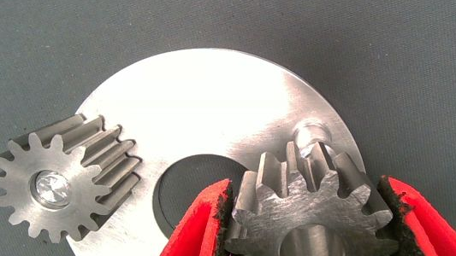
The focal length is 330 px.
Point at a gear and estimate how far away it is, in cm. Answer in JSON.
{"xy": [67, 171], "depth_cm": 11.3}
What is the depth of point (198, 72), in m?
0.134
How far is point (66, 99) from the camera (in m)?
0.144
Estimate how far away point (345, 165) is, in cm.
8.7
